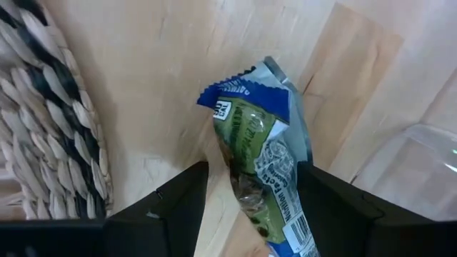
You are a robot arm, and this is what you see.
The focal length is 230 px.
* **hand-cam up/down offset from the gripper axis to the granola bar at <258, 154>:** 0.02m up
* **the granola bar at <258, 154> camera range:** 0.08m
